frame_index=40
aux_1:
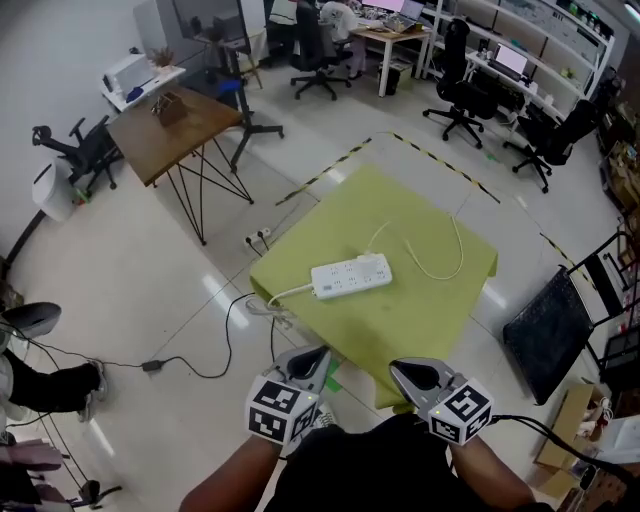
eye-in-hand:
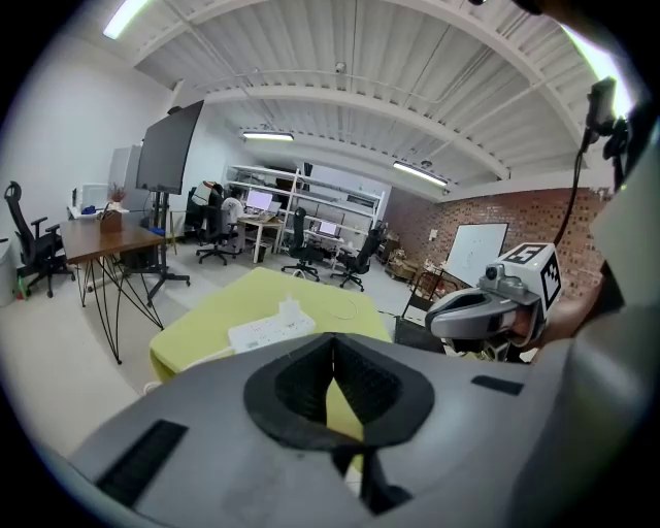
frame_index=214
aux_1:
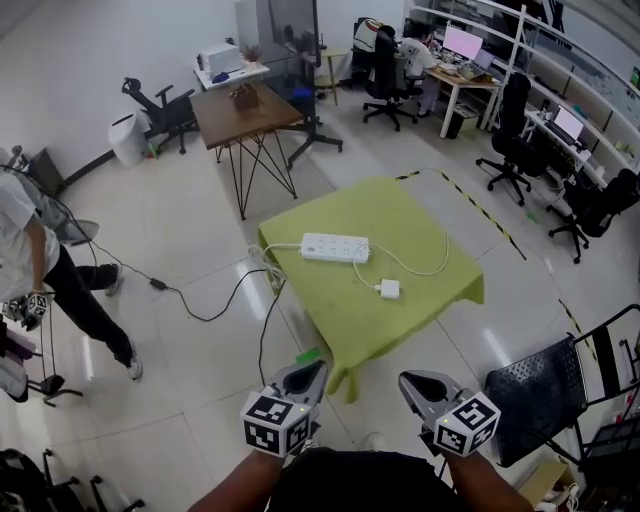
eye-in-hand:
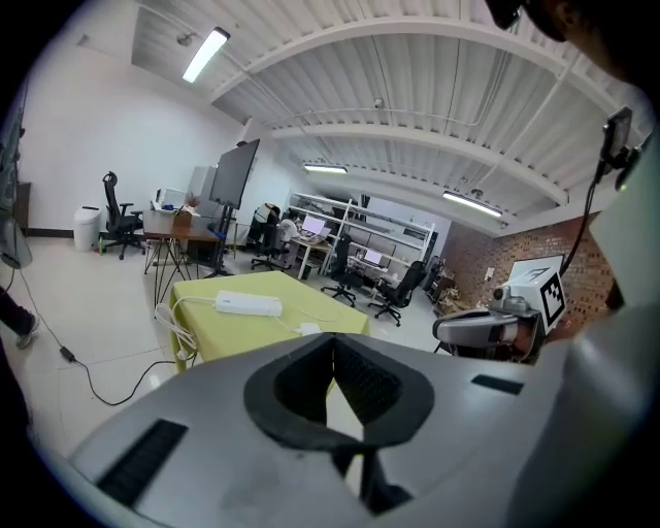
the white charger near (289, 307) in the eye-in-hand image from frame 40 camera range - 0.37m
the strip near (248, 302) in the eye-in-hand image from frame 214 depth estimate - 0.46m
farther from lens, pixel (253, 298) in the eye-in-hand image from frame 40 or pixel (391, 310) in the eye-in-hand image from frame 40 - pixel (391, 310) in the eye-in-hand image from frame 40
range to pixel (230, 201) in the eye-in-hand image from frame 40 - 2.14m
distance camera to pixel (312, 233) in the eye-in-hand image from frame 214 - 3.52m
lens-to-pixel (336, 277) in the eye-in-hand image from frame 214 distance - 2.57m
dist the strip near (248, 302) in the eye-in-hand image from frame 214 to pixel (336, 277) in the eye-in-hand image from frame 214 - 2.14m
